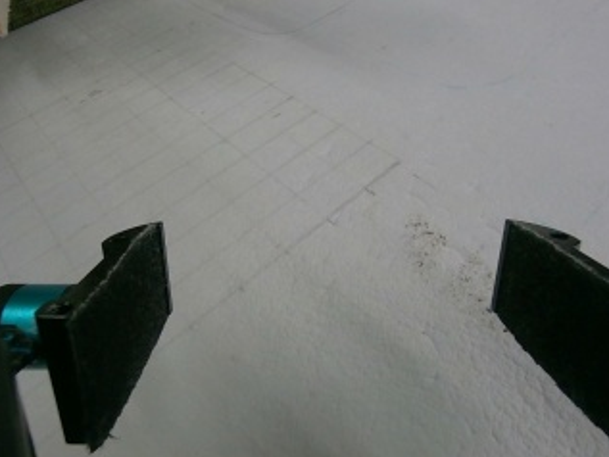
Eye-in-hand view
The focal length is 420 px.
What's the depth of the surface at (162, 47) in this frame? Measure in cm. Estimated at 29.3 cm.
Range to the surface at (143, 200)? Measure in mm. 199 mm, roughly.
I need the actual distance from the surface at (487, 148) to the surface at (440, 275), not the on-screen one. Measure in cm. Around 7.6 cm, point to point.
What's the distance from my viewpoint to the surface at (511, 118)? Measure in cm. Approximately 20.9 cm.
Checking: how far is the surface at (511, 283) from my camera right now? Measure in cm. 9.2 cm or so.
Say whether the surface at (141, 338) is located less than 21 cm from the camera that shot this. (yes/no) Yes.
